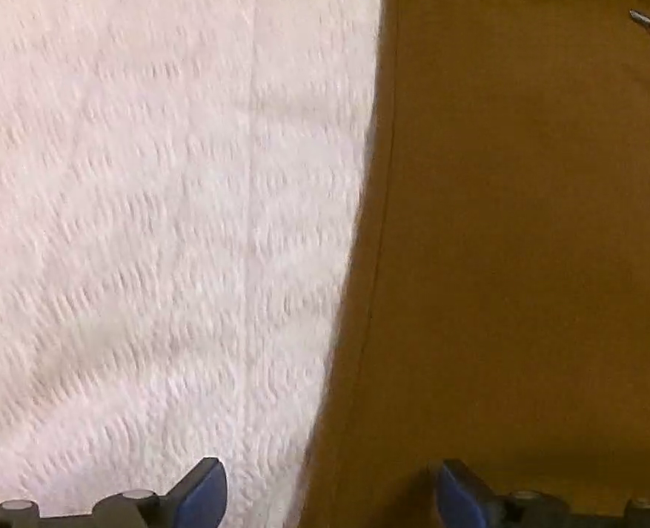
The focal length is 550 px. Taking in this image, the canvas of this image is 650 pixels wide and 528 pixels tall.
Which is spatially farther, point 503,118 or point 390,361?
point 503,118

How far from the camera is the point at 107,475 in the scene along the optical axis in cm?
13.3

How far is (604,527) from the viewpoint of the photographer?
0.08 m

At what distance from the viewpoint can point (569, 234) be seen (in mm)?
204

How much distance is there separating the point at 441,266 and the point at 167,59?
0.13 metres

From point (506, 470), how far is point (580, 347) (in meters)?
0.06

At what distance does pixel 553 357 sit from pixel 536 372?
1.0cm

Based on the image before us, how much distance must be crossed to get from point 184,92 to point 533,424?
0.566 feet

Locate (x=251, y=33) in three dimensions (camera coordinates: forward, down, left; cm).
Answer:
(21.1, -9.7, 3.1)

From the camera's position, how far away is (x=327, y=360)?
0.16 meters

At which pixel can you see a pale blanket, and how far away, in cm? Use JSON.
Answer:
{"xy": [52, 222], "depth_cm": 16.0}

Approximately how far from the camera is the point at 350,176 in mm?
193

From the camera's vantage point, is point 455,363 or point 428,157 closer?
point 455,363

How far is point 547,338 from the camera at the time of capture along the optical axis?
0.18 metres

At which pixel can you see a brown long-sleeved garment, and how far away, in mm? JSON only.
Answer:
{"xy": [556, 251], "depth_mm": 199}

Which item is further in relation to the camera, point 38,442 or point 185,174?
point 185,174

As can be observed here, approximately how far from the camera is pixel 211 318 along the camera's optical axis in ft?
0.53

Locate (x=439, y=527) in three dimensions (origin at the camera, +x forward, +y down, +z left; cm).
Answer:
(14.4, 7.7, -3.4)

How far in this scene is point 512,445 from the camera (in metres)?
0.16
